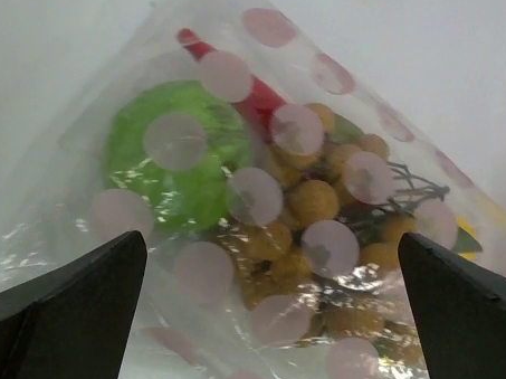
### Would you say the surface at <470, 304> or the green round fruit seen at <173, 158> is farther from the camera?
Looks like the green round fruit seen at <173, 158>.

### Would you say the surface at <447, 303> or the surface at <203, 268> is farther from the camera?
Looks like the surface at <203, 268>.

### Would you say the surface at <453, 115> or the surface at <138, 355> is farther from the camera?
Looks like the surface at <453, 115>.

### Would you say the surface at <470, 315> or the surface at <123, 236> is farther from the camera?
Looks like the surface at <123, 236>.

